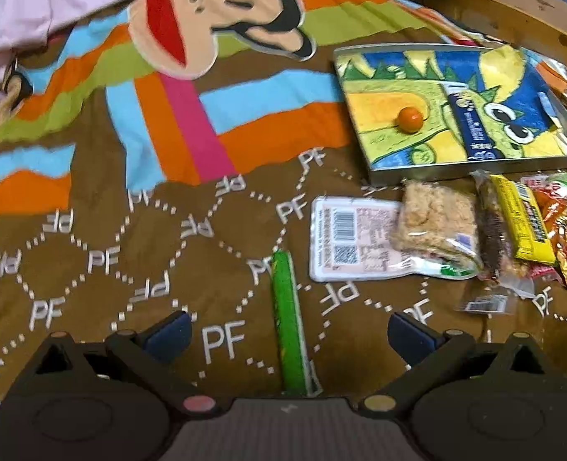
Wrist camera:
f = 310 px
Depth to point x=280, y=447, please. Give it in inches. 1.8 inches
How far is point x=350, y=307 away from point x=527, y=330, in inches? 6.7 inches
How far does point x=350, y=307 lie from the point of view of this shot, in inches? 8.7 inches
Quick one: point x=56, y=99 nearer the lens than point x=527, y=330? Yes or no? no
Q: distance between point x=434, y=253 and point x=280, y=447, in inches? 9.4 inches
